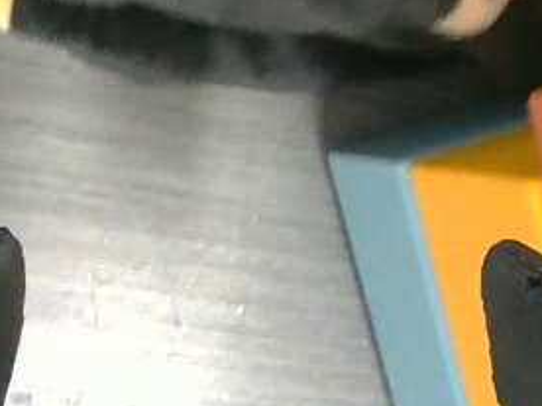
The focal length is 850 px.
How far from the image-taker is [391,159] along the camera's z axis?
270mm

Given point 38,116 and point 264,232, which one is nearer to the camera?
point 38,116

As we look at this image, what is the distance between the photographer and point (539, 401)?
119 mm

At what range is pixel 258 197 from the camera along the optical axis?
32.6 centimetres

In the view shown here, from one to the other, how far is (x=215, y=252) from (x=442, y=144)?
0.098 metres

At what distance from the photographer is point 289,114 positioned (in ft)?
1.068

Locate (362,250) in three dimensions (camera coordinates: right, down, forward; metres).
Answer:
(0.034, 0.017, 0.322)

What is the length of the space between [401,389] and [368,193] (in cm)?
8.2

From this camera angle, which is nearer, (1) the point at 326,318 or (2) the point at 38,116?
(2) the point at 38,116

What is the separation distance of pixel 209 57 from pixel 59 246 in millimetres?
87

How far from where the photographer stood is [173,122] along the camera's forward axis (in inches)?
12.37

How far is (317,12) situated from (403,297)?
10.8cm

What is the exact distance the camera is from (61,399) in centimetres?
31.4

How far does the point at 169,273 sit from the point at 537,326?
214 millimetres

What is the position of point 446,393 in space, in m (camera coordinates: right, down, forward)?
(0.058, 0.062, 0.284)

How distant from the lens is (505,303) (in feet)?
0.443

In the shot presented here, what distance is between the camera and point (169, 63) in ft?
0.968

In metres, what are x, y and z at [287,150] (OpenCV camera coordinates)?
(0.006, -0.021, 0.327)

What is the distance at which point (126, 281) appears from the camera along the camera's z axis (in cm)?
31.6

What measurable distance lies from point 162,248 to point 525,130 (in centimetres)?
13.7

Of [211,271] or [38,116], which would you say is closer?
[38,116]
